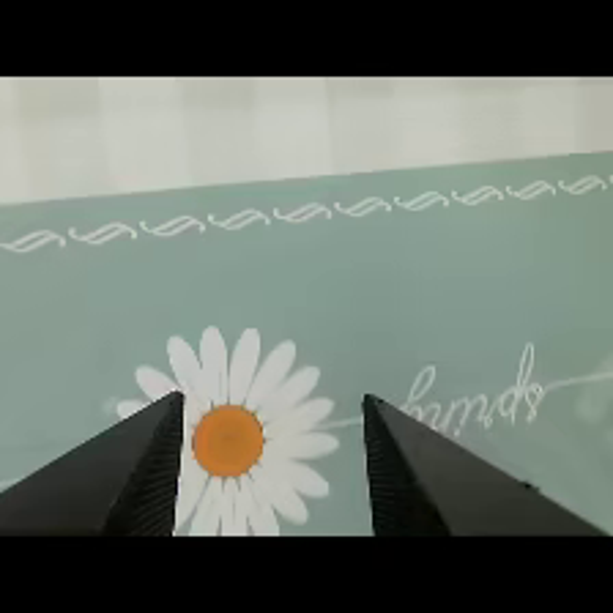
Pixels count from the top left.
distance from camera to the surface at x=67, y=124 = 0.327 meters
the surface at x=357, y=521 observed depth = 0.366 meters
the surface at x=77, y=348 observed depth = 0.331 meters
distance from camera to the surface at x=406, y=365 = 0.372 meters
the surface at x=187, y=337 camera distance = 0.343 meters
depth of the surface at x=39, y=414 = 0.327 meters
